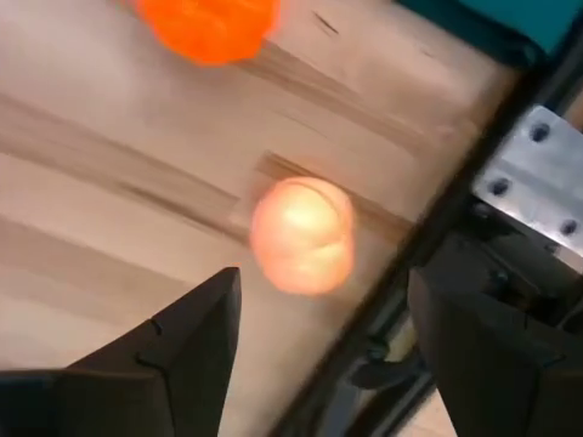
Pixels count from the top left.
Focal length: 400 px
1. State whether the black frame rail located at x=569, y=73 appears left or right of the gripper.
Right.
2. how far is the black frame rail located at x=569, y=73 in front of gripper along the direction its pointing
Report lengths in centimeters.
9.6 centimetres.
3. Should the gripper go up or down in the onboard camera view so it's aimed squarely at the black frame rail located at x=569, y=73?
Up.
